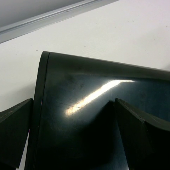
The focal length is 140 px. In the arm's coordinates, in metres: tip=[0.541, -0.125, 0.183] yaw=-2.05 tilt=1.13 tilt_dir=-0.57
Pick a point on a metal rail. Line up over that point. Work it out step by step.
Metal rail: pixel (36, 24)
Where the gripper would land: (73, 102)
Gap right in the image ≈ -0.071 m
Gap up in the image ≈ 0.210 m
Image right, in the arm's axes = (cos(yaw), sin(yaw)) = (cos(-2.05), sin(-2.05)) = (-0.461, -0.887)
Image up, in the arm's axes = (-sin(yaw), cos(yaw)) = (0.887, -0.461)
Move = gap right × image right + gap up × image up = -0.071 × (-0.461, -0.887) + 0.210 × (0.887, -0.461) = (0.219, -0.034) m
Goal = tip + move = (0.541, -0.125) + (0.219, -0.034) = (0.760, -0.159) m
Length of the move = √(0.219² + (-0.034)²) = 0.222 m
Already lined up (within 0.02 m)? 0.222 ≥ 0.02, so no
